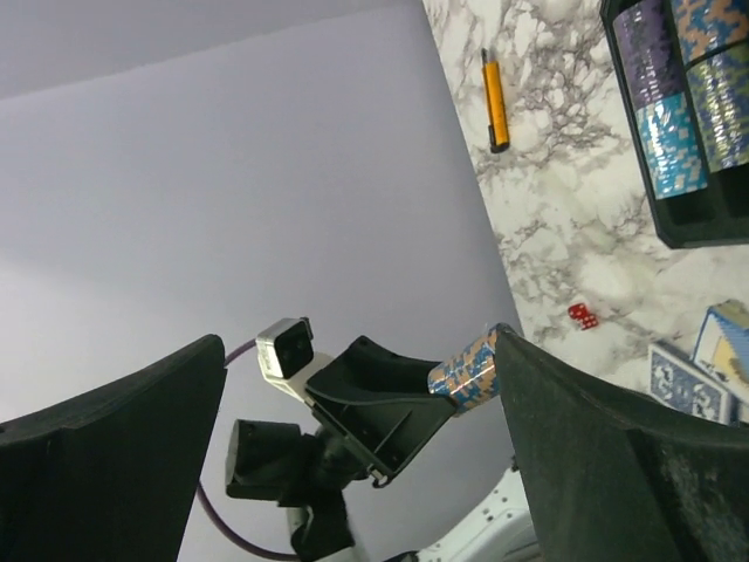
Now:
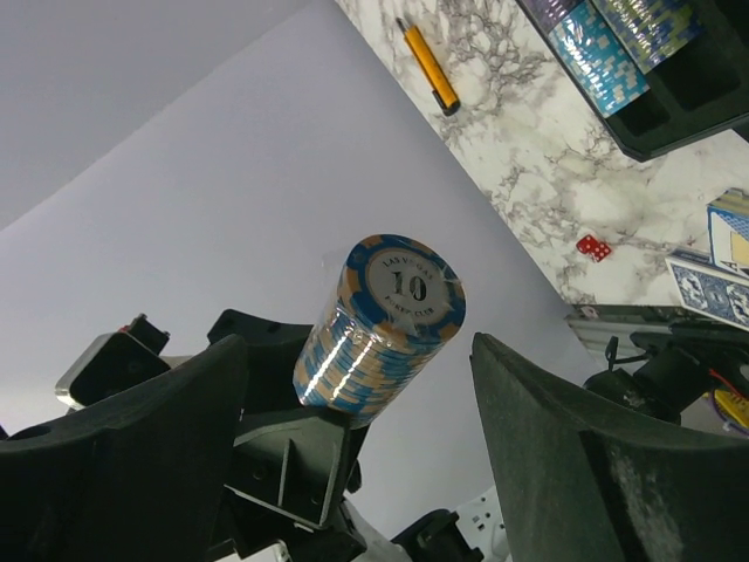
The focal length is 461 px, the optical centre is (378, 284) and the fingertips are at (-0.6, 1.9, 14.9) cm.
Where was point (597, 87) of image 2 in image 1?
[662, 170]
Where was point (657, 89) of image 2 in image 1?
[713, 189]
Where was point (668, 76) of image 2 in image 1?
[727, 182]
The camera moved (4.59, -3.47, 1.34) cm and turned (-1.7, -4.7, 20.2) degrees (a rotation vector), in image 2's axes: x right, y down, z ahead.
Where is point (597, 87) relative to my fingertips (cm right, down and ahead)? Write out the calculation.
In image 1: (662, 170)
Lens distortion: small
Corrected for the turn = (662, 170) rotated by (1.7, 4.7, -20.2) degrees = (655, 45)
Shift in x = 655 − 597 = 58 px
Pixels from centre = 655 − 378 = 277 px
Depth = (focal length × move right − pixels from centre × move ahead) / shift = (461 × 4.59 − 277 × 1.34) / 58 = (2115.99 − 371.18) / 58 = 1744.81 / 58 = 30.1 cm
Right of the camera ≈ 14.6 cm
Down from the camera ≈ -13.1 cm
From the fingertips = (right, down, depth) − fingertips = (14.6, -13.1, 30.1) − (-0.6, 1.9, 14.9) = (15.2, -15.0, 15.2) cm
Is that point where the fingertips would close? no
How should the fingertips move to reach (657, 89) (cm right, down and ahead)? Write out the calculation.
In image 1: (713, 189)
Lens distortion: small
Corrected for the turn = (713, 189) rotated by (1.7, 4.7, -20.2) degrees = (716, 43)
Shift in x = 716 − 657 = 59 px
Pixels from centre = 716 − 378 = 338 px
Depth = (focal length × move right − pixels from centre × move ahead) / shift = (461 × 4.59 − 338 × 1.34) / 59 = (2115.99 − 452.92) / 59 = 1663.07 / 59 = 28.2 cm
Right of the camera ≈ 17.3 cm
Down from the camera ≈ -12.2 cm
From the fingertips = (right, down, depth) − fingertips = (17.3, -12.2, 28.2) − (-0.6, 1.9, 14.9) = (17.9, -14.1, 13.3) cm
Is that point where the fingertips would close? no
